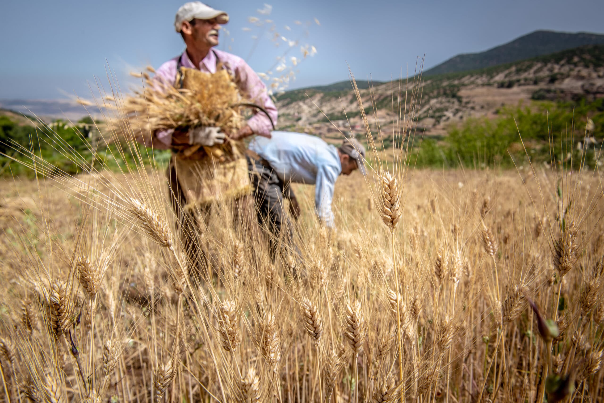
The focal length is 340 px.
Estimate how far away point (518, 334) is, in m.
1.436
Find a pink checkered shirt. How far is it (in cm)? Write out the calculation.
Location: (241, 80)
Opposite edges: (154, 77), (270, 98)
Span in the image = sqrt((270 - 154)^2 + (98 - 77)^2) = 118 px
Actual span ≈ 64.4 cm
Depth = focal length * actual span / span in the image = 340 * 64.4 / 118 = 185.6 cm
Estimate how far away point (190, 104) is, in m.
1.644
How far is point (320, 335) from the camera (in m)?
0.937
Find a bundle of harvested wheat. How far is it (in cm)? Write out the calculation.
Location: (180, 106)
Opposite edges: (109, 122), (241, 96)
Span in the image = sqrt((241 - 109)^2 + (122 - 96)^2) = 135 px
Actual span ≈ 65.6 cm
Depth = focal length * actual span / span in the image = 340 * 65.6 / 135 = 165.2 cm
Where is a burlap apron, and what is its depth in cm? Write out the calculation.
Location: (209, 166)
Opposite edges: (179, 63), (219, 201)
Span in the image = sqrt((219 - 179)^2 + (201 - 63)^2) = 144 px
Actual span ≈ 74.4 cm
Depth = focal length * actual span / span in the image = 340 * 74.4 / 144 = 175.7 cm
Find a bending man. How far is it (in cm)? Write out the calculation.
Location: (297, 169)
Opposite edges: (257, 209), (353, 139)
Span in the image = sqrt((353 - 257)^2 + (209 - 139)^2) = 119 px
Actual span ≈ 77.2 cm
Depth = focal length * actual span / span in the image = 340 * 77.2 / 119 = 220.6 cm
